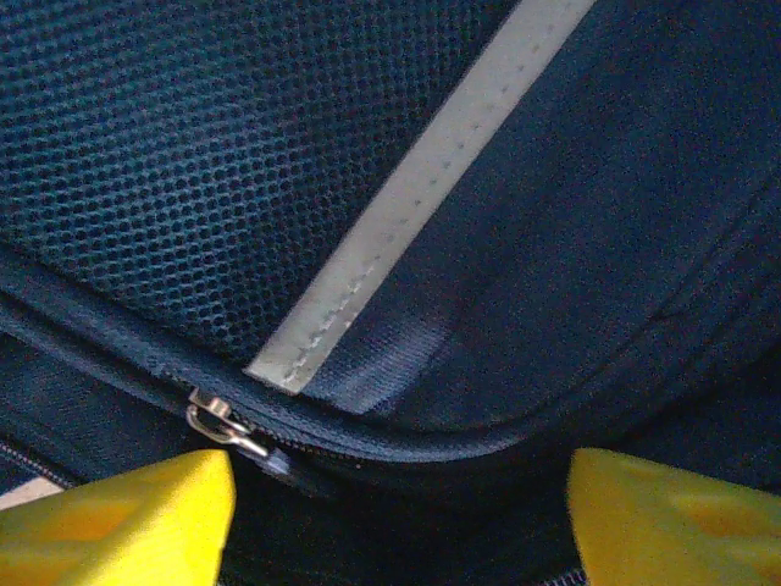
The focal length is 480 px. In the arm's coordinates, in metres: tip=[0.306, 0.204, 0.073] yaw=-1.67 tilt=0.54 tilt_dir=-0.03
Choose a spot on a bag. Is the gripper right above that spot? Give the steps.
Bag: pixel (350, 341)
Spot straight below the gripper: (400, 464)
Gap right in the image ≈ -0.010 m
Gap up in the image ≈ 0.026 m
Image right, in the arm's axes = (cos(yaw), sin(yaw)) = (cos(-1.67), sin(-1.67)) = (-0.099, -0.995)
Image up, in the arm's axes = (-sin(yaw), cos(yaw)) = (0.995, -0.099)
Move = gap right · image right + gap up · image up = -0.010 · (-0.099, -0.995) + 0.026 · (0.995, -0.099) = (0.027, 0.007) m
Goal = tip + move = (0.306, 0.204) + (0.027, 0.007) = (0.333, 0.211) m
Length of the move = √(0.027² + 0.007²) = 0.028 m
Lined up (within 0.02 m)? 0.028 ≥ 0.02, so no
